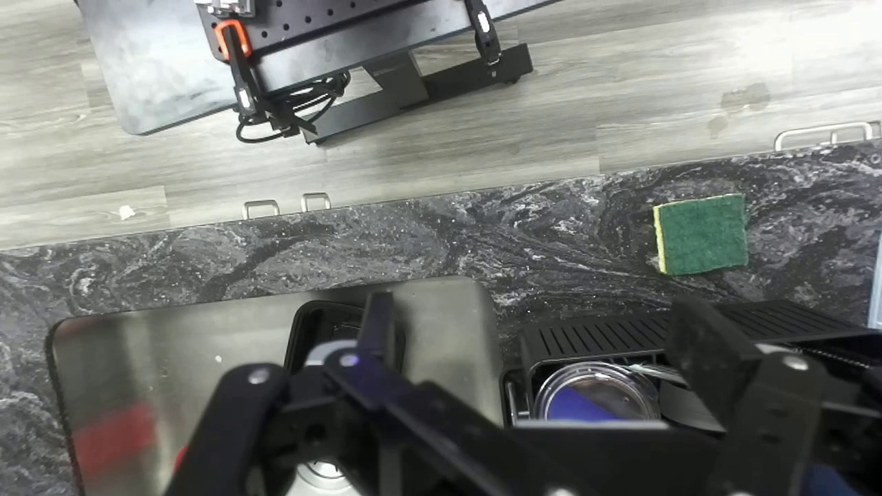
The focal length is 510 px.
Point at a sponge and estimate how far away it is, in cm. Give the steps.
Pixel: (702, 235)
Edge pixels: (697, 199), (707, 272)
Size in pixels = √((707 − 697)² + (272 − 199)²) = 74 px
Physical size ≈ 7.3 cm
Depth = focal length × physical size / size in pixels = 510 × 7.3 / 74 = 50.3 cm
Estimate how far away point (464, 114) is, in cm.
140.7
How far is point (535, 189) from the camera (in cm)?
51.8
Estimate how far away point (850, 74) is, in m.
1.27
